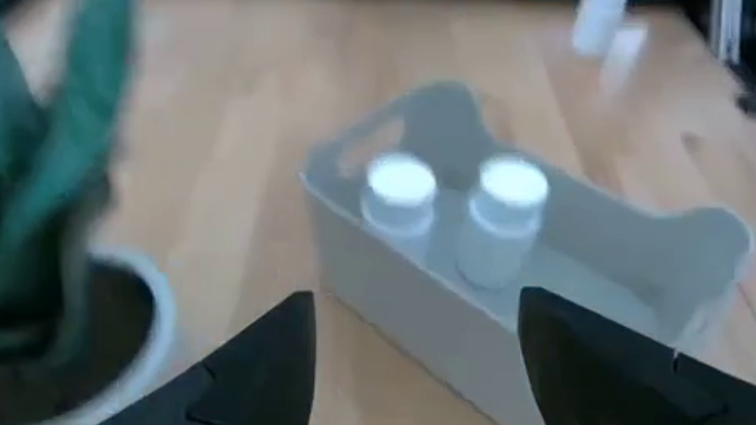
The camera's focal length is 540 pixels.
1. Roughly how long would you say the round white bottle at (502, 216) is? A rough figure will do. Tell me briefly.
Approximately 3 inches.
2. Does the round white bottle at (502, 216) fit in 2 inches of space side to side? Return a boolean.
true
